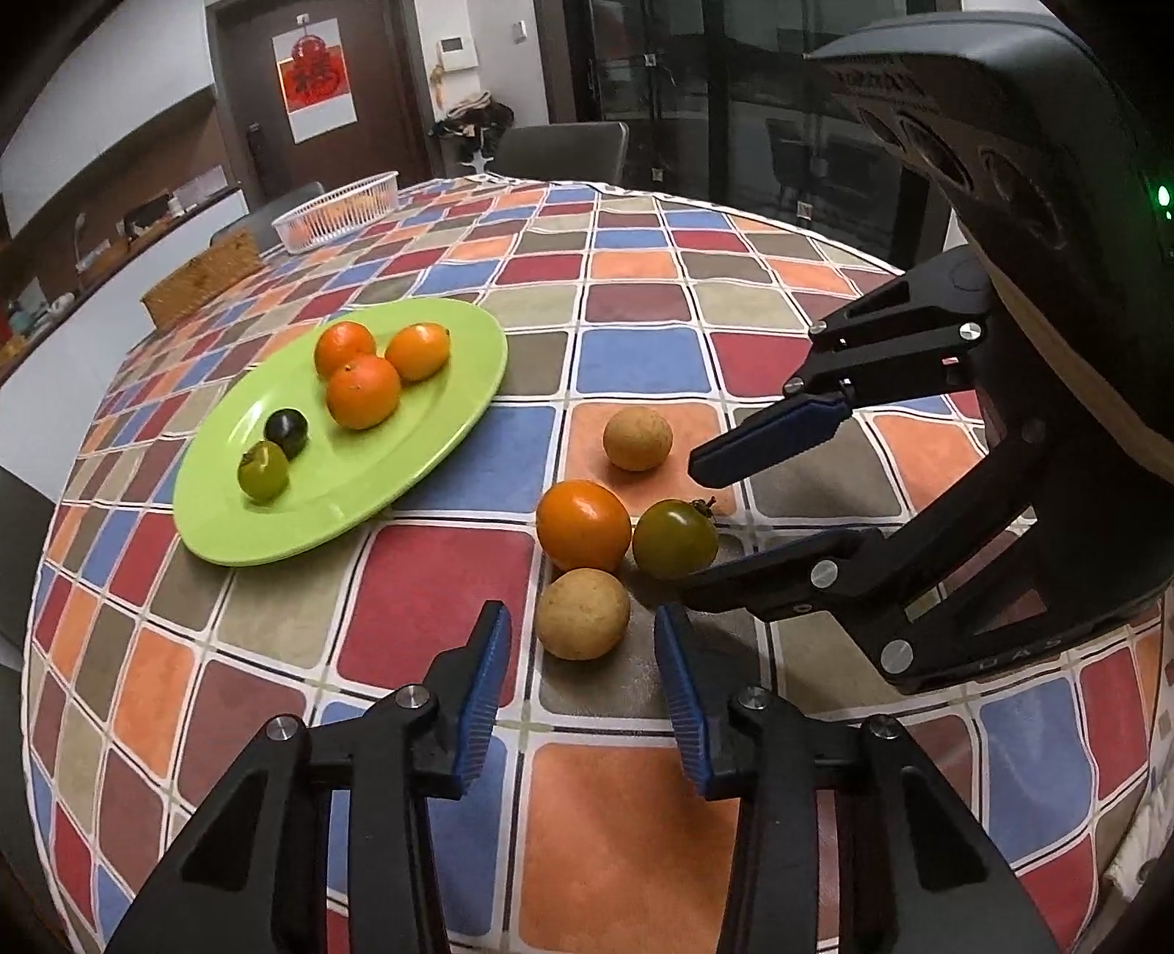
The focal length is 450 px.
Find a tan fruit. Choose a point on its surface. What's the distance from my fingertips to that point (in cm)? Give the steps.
Where the fingertips would meet: pixel (581, 617), depth ≈ 13.1 cm
Tan fruit: pixel (582, 614), depth ≈ 12.2 cm
Forward = object depth − fingertip depth = 12.2 − 13.1 = -0.9 cm
Right of the fingertips ≈ 0.0 cm
Down from the fingertips ≈ -0.3 cm
Distance = √(forward² + right² + down²) = √((-0.9)² + 0.0² + (-0.3)²) = 0.9 cm
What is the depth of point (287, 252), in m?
0.65
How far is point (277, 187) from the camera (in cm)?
138.2
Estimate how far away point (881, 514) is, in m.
0.16
